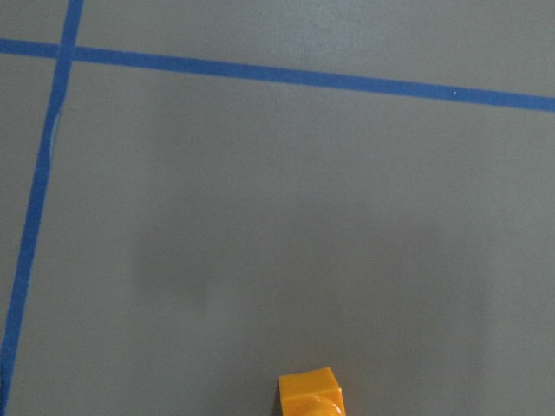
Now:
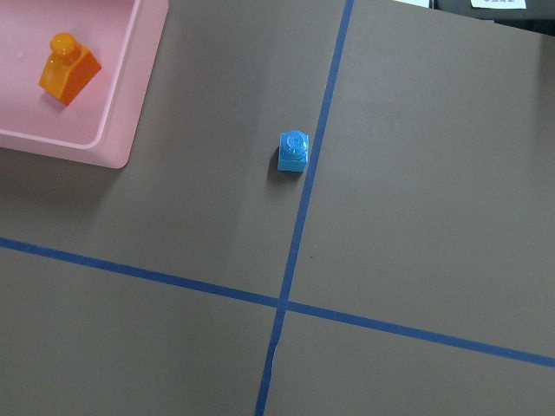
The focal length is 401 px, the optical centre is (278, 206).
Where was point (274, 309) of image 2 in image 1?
[53, 61]
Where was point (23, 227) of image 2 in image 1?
out of view
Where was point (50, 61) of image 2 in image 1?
out of view
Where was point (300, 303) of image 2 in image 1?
[97, 49]
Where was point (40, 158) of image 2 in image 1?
out of view
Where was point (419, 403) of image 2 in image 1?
[306, 185]
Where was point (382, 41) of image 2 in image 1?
out of view
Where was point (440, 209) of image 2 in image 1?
out of view
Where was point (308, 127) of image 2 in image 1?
out of view
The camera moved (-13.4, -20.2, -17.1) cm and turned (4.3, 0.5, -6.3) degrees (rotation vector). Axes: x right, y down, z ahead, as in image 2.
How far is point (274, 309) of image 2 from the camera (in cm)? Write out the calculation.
Match in image 1: (53, 61)
Lens distortion: small
With the camera's turn undone = (53, 61) rotated by (-4.3, -0.5, 6.3) degrees = (70, 70)
Parallax in y = 70 - 309 = -239 px
Pixels from centre = 70 - 206 = -136 px
Depth = (focal length * move down - pixels from centre * move ahead) / parallax = (401 * (-20.2) - (-136) * (-17.1)) / (-239) = (-8100.2 - 2325.6) / (-239) = -10425.8 / (-239) = 43.6 cm
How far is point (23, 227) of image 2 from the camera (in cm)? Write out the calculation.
Match in image 1: out of view, so can't triangulate
Estimated depth ~ 43.9 cm
